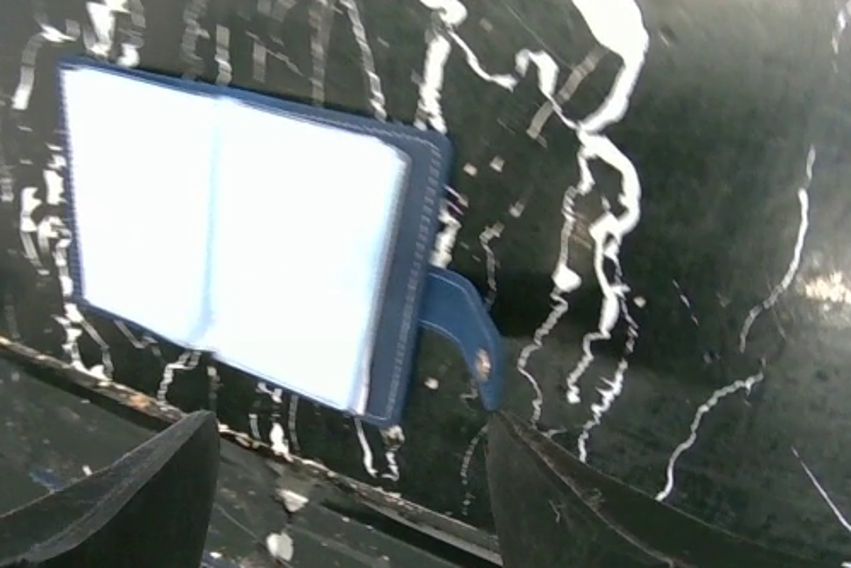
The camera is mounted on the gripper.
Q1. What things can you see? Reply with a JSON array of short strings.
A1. ["open notebook with blue cover", "blue strap with a snap", "dark surface with white streaks", "two dark gripper fingers"]

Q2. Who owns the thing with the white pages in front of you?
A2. I can't tell who owns it from the photo.

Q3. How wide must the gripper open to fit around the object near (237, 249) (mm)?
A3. 99 millimetres, roughly.

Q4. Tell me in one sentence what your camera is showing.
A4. An open book with blank-looking white pages and a blue stitched cover lies on a dark, worn surface streaked with white marks, with two dark gripper fingers at the bottom of the view.

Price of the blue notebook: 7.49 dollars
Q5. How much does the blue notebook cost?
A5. 7.49 dollars

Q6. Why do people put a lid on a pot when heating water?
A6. A lid keeps heat in, so the water boils faster.

